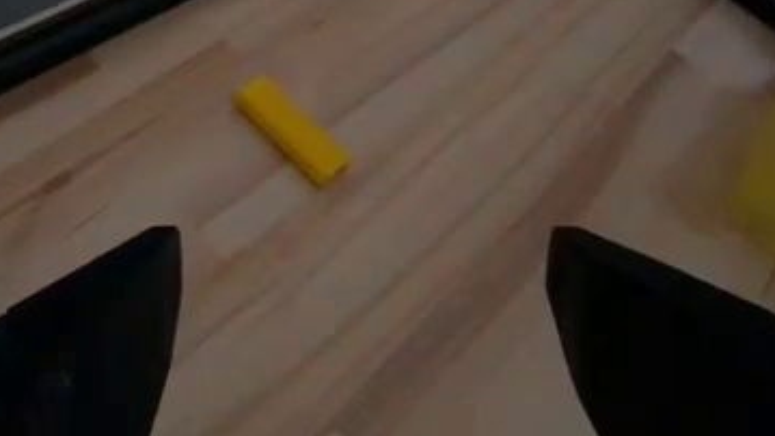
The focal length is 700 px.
**If we only count the gripper's forward direction, how far is the yellow block located at [279, 117] from the fingertips? Answer in a sentence.**
The fingertips would draw level with the yellow block located at [279, 117] after a forward move of 29.3 centimetres.

**Where does the yellow block located at [279, 117] sit laterally compared with the fingertips? Answer in a sentence.**
Relative to the jaws, the side-to-side position of the yellow block located at [279, 117] is 2.6 centimetres to the left.

